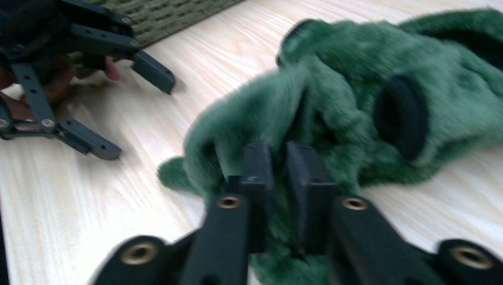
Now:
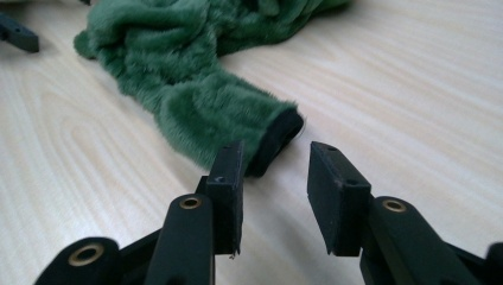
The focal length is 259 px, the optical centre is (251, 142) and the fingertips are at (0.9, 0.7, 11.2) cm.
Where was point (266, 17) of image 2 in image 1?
[403, 155]
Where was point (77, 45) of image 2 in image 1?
[164, 178]
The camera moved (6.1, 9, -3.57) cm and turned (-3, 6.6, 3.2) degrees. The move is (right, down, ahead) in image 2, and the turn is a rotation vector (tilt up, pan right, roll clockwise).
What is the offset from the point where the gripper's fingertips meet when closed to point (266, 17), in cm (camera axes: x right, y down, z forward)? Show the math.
Match in image 1: (403, 155)
Lens distortion: small
Corrected for the turn = (403, 155) rotated by (3, -6.6, -3.2) degrees = (365, 134)
Disparity in y = 134 - 17 = 117 px
Pixels from centre = 134 - 142 = -8 px
Depth = (focal length × move down - pixels from centre × move ahead) / disparity = (259 × 9 - (-8) × (-3.57)) / 117 = (2331 - 28.56) / 117 = 2302.44 / 117 = 19.7 cm
Right of the camera = (x - centre x) × depth / focal length = (266 - 251) × 19.7 / 259 = 1.1 cm
Down from the camera = (y - centre y) × depth / focal length = (17 - 142) × 19.7 / 259 = -9.5 cm
From the fingertips = (right, down, depth) - fingertips = (1.1, -9.5, 19.7) - (0.9, 0.7, 11.2) = (0.2, -10.2, 8.5) cm
Between the fingers? no
